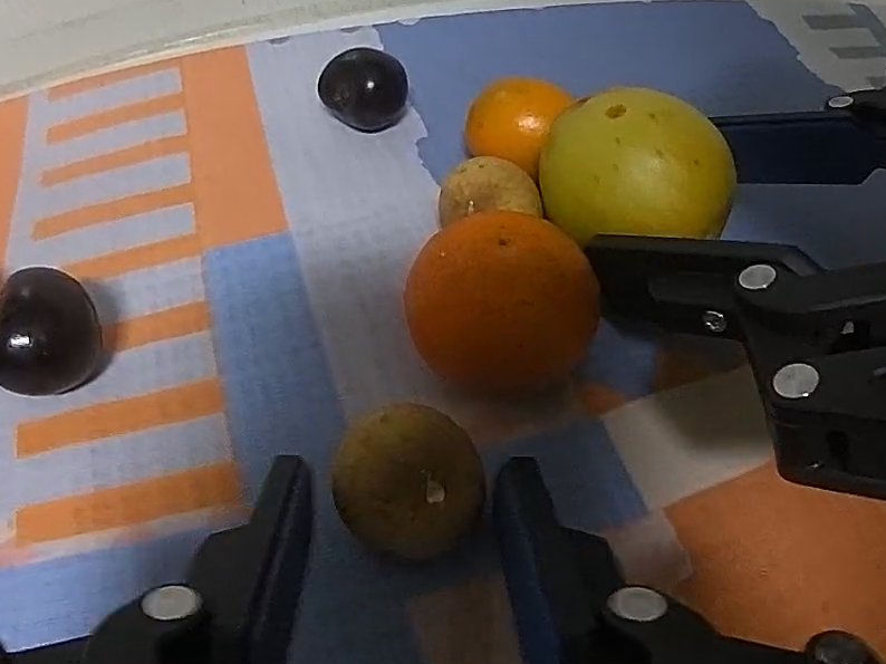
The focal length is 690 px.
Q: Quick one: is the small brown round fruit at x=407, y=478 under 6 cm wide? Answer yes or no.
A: yes
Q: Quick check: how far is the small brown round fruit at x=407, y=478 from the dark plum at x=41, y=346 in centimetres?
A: The straight-line distance between the small brown round fruit at x=407, y=478 and the dark plum at x=41, y=346 is 8.6 cm.
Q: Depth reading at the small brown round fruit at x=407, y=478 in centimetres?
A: The z-distance from the camera to the small brown round fruit at x=407, y=478 is 11.2 cm.
